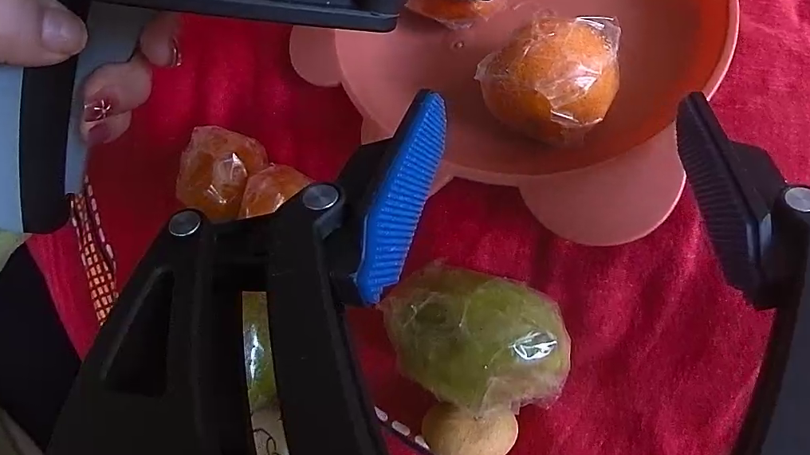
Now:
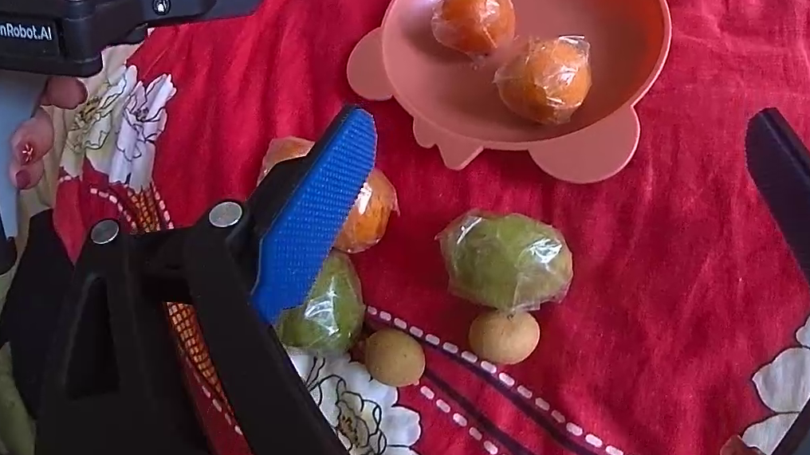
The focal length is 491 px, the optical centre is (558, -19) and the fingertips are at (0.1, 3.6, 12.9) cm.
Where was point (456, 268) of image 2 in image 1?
[406, 347]
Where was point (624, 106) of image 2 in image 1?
[665, 132]
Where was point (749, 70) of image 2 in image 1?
out of view
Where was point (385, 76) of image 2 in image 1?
[334, 54]
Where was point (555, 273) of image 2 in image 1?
[543, 377]
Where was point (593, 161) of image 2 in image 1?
[612, 217]
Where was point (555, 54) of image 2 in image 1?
[568, 45]
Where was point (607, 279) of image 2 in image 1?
[619, 371]
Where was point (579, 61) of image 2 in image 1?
[603, 57]
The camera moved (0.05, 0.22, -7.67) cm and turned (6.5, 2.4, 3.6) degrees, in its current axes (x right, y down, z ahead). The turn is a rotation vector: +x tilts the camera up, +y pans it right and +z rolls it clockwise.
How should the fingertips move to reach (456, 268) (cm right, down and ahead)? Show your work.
Match in image 1: (406, 347)
Lens distortion: too large to triangulate
Depth by eye ~ 16.1 cm
Right of the camera ~ -3.9 cm
Down from the camera ~ 10.9 cm
Offset = (right, down, depth) - fingertips = (-3.9, 10.9, 16.1) - (0.1, 3.6, 12.9) = (-4.0, 7.3, 3.2) cm
Would closing now pinch that exact spot? no
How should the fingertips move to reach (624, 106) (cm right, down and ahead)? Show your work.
Match in image 1: (665, 132)
Lens distortion: small
Corrected for the turn = (665, 132) rotated by (-6.5, -2.4, -3.6) degrees = (659, 187)
Disparity in y = 187 - 106 = 81 px
Pixels from centre = 187 - (-19) = 206 px
Depth = (focal length * move down - pixels from centre * move ahead) / disparity = (491 * 0.22 - 206 * (-7.67)) / 81 = (108.02 - (-1580.02)) / 81 = 1688.04 / 81 = 20.8 cm
Right of the camera ~ 2.9 cm
Down from the camera ~ 5.5 cm
Offset = (right, down, depth) - fingertips = (2.9, 5.5, 20.8) - (0.1, 3.6, 12.9) = (2.8, 1.9, 7.9) cm
Would closing now pinch that exact spot? no
